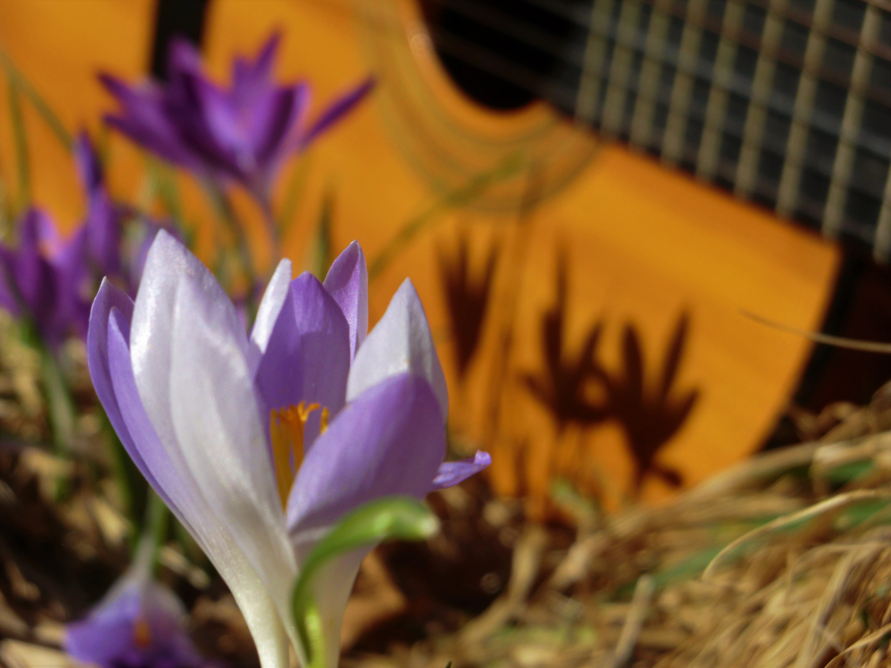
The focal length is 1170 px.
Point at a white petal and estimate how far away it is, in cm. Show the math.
Location: (228, 437)
Edge pixels: (182, 282), (295, 638)
Size in pixels = sqrt((295 - 182)**2 + (638 - 282)**2) = 374 px
Real size ~ 3.8 cm
Depth = focal length * real size / size in pixels = 1170 * 3.8 / 374 = 11.9 cm
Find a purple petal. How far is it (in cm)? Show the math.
Location: (120, 362)
Edge pixels: (103, 281), (168, 505)
Size in pixels = sqrt((168 - 103)**2 + (505 - 281)**2) = 233 px
Real size ~ 2.5 cm
Depth = focal length * real size / size in pixels = 1170 * 2.5 / 233 = 12.6 cm
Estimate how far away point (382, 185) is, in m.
0.286
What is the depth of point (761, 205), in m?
0.228
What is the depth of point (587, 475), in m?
0.259
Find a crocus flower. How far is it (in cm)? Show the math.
Location: (224, 117)
Edge pixels: (106, 117), (352, 107)
Size in pixels = sqrt((352 - 106)**2 + (117 - 107)**2) = 246 px
Real size ~ 4.5 cm
Depth = focal length * real size / size in pixels = 1170 * 4.5 / 246 = 21.4 cm
